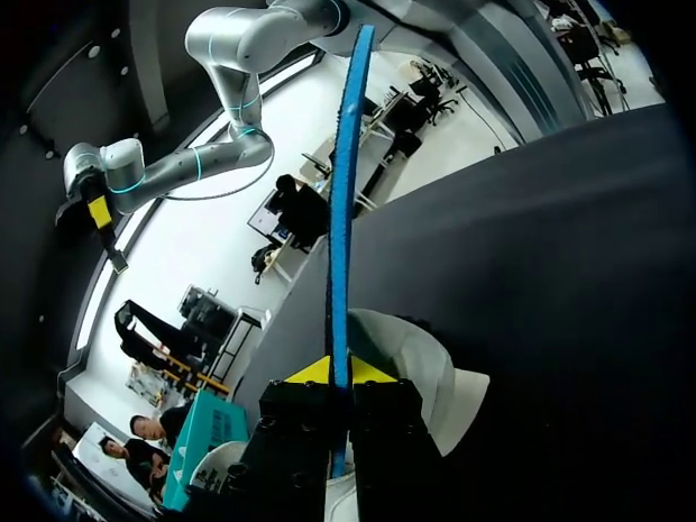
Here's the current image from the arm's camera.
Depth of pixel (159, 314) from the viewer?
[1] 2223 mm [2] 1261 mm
1
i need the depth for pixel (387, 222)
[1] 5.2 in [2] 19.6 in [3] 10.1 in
2
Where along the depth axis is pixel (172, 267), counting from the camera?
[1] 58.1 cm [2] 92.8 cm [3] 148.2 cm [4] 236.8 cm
4
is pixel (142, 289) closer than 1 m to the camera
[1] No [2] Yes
1
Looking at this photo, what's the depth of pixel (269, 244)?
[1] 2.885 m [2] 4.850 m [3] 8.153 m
1
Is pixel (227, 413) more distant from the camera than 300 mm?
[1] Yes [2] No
1
